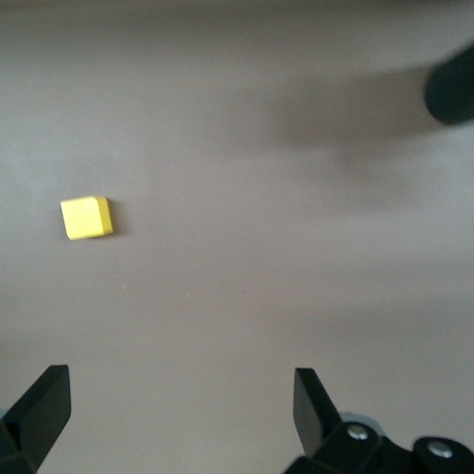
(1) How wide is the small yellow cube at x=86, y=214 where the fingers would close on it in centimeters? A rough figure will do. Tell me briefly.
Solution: Something like 6cm.
